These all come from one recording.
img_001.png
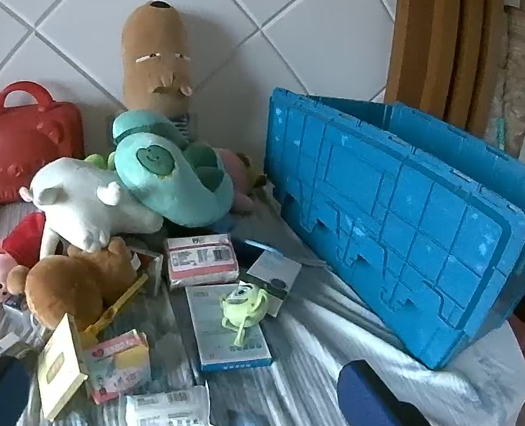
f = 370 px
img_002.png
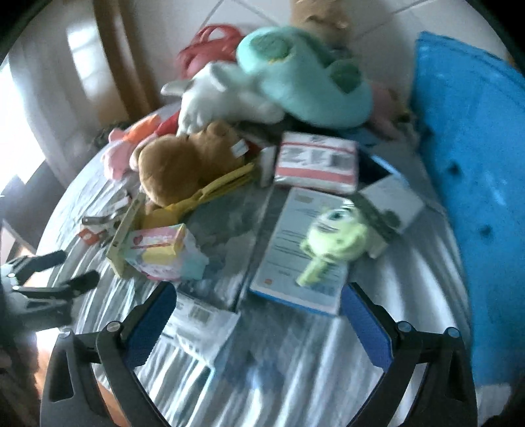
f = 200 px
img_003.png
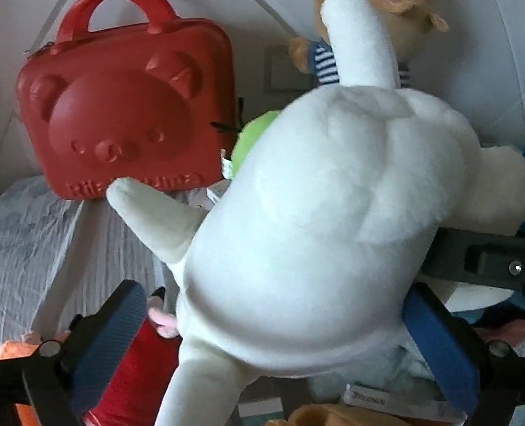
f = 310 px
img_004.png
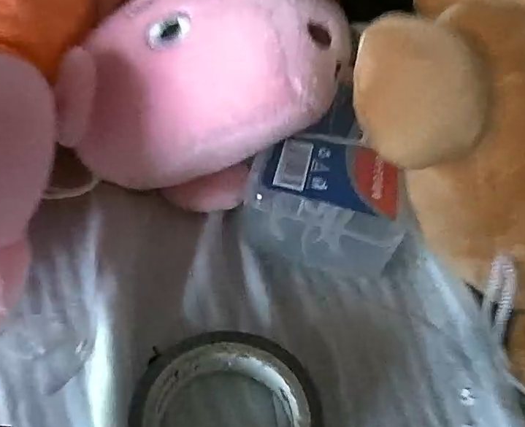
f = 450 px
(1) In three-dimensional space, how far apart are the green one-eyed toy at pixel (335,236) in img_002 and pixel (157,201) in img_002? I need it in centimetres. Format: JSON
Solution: {"answer_cm": 25.3}
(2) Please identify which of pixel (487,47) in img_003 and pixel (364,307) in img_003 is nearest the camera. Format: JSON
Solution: {"answer": "pixel (364,307) in img_003"}
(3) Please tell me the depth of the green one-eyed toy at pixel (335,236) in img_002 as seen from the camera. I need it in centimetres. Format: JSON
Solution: {"answer_cm": 18.5}
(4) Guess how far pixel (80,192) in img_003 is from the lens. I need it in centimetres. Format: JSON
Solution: {"answer_cm": 38.7}
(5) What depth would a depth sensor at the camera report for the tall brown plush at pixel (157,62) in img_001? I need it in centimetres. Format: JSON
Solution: {"answer_cm": 74.0}
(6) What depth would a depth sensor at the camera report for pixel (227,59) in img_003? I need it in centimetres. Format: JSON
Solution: {"answer_cm": 33.5}
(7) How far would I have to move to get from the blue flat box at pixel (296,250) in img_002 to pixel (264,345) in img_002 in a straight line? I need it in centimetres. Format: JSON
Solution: {"answer_cm": 11.7}
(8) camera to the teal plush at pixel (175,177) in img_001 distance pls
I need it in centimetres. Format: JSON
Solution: {"answer_cm": 54.9}
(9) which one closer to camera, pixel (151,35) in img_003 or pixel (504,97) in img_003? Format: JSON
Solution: {"answer": "pixel (151,35) in img_003"}
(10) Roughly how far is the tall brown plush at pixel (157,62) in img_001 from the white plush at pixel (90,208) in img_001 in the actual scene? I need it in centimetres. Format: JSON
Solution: {"answer_cm": 39.5}
